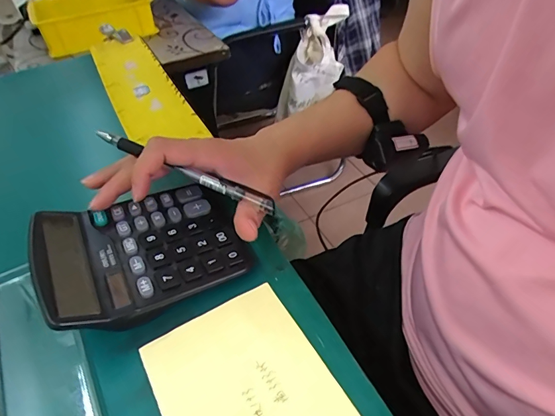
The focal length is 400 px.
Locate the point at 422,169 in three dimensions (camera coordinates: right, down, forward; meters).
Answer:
(0.204, -0.055, 0.558)

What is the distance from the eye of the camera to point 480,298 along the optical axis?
0.295 meters

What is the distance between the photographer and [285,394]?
247mm

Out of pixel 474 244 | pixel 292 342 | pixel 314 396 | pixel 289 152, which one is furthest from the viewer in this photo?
pixel 289 152

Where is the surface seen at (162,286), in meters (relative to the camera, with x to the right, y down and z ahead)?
(-0.081, 0.056, 0.280)

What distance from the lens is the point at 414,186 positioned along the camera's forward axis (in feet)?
1.837

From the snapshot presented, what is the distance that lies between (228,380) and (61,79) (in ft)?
1.888

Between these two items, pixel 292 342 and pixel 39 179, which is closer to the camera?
pixel 292 342

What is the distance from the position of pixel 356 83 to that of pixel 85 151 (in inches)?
26.88

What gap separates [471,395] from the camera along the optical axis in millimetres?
326

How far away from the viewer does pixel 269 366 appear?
26.0 cm

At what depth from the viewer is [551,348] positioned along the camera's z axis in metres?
0.263

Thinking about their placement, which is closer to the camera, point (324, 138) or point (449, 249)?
point (449, 249)

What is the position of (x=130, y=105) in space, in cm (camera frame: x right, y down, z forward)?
(-17.9, -12.5, 48.2)

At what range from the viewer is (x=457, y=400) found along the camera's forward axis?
346mm

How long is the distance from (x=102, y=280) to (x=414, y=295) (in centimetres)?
29.1

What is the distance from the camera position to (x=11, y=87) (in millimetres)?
561

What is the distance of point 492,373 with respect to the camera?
0.294 m

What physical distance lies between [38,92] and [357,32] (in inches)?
34.11

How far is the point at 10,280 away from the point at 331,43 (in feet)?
3.462

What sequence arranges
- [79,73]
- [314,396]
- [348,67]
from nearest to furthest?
[314,396] < [79,73] < [348,67]

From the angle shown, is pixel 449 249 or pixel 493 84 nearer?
pixel 493 84

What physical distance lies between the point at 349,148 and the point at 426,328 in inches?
7.69
